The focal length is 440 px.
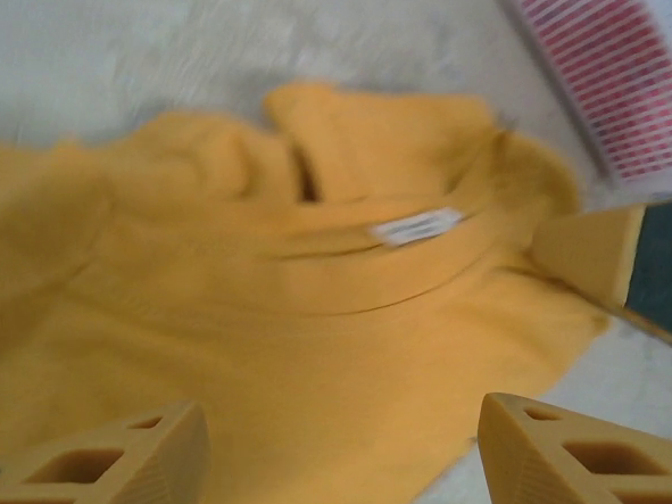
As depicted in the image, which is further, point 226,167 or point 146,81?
point 146,81

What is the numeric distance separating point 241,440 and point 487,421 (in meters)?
0.09

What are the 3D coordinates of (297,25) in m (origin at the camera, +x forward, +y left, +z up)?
(0.244, 0.021, 0.125)

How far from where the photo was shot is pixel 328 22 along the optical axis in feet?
0.86

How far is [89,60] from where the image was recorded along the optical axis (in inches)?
6.66

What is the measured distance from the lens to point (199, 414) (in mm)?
92

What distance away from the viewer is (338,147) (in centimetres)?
18.4

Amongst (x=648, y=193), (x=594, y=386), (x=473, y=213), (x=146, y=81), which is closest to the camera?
(x=146, y=81)

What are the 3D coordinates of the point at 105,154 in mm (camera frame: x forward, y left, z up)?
(145, 76, 32)

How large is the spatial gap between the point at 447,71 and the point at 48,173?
28.4 cm

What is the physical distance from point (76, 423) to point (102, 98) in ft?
0.39

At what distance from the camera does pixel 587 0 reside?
35.6cm

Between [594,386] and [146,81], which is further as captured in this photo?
[594,386]

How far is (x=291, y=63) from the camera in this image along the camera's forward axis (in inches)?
9.22

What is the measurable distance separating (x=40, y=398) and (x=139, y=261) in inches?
1.87

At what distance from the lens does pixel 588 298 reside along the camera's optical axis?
0.566 feet

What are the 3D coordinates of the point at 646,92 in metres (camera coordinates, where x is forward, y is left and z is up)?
(0.377, -0.266, 0.137)

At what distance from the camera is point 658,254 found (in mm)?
155

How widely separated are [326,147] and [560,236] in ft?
0.33

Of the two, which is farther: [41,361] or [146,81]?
[146,81]

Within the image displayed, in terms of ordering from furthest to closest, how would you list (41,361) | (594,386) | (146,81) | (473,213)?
1. (594,386)
2. (473,213)
3. (146,81)
4. (41,361)

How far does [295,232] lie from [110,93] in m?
0.09

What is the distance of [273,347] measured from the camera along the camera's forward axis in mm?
157
